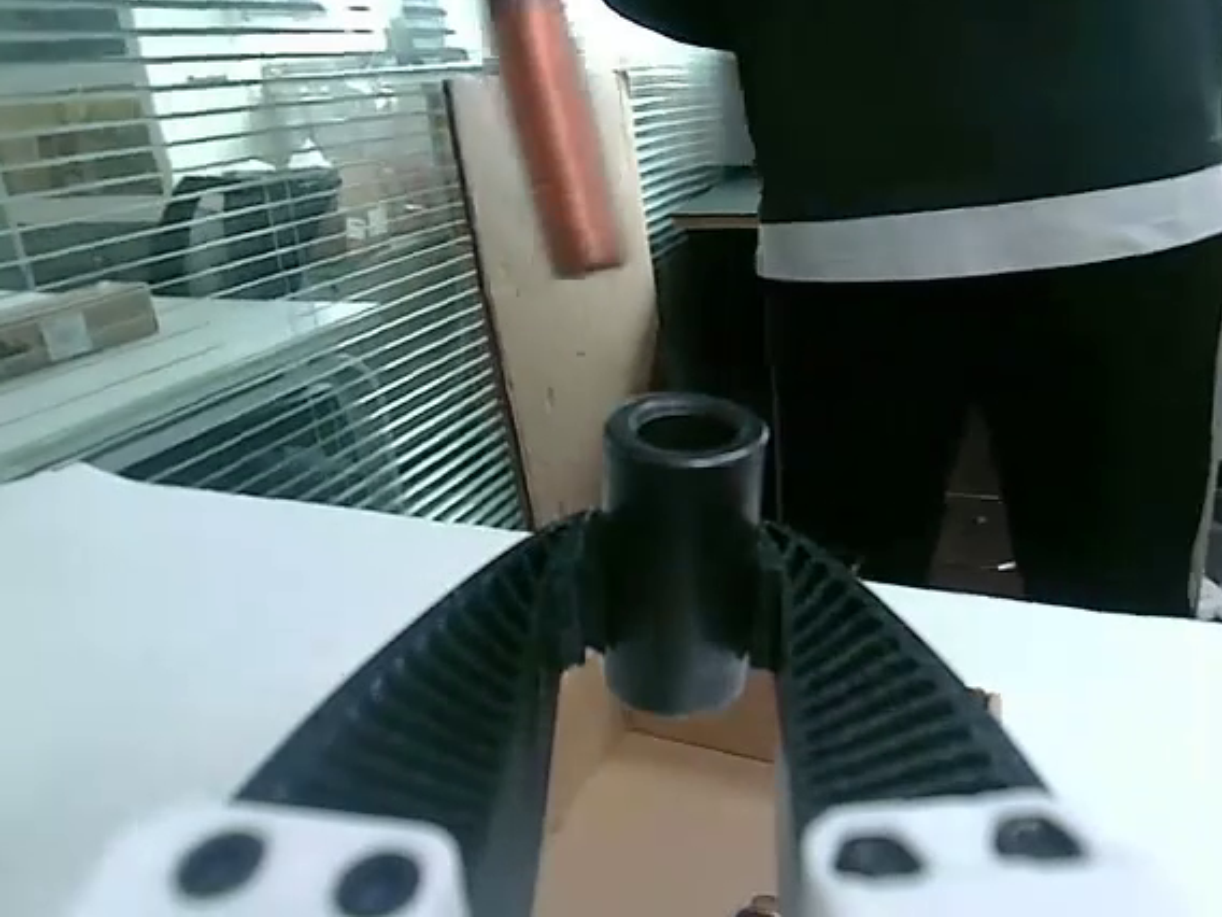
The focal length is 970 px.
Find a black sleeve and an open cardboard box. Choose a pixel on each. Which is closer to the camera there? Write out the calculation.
Black sleeve: at (685, 530), depth ≈ 12.4 cm
Open cardboard box: at (646, 842), depth ≈ 36.3 cm
Compare the depths: 12.4 < 36.3
Closer: black sleeve
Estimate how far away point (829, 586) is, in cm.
11.8
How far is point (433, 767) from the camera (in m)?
0.09
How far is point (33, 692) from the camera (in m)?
0.46
